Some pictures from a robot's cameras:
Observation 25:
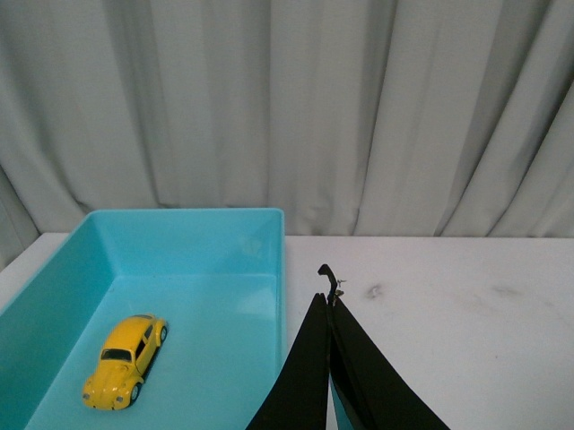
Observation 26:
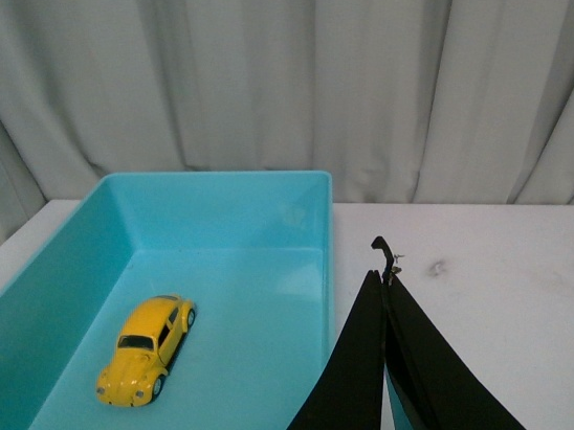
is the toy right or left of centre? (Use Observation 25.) left
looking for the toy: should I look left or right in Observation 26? left
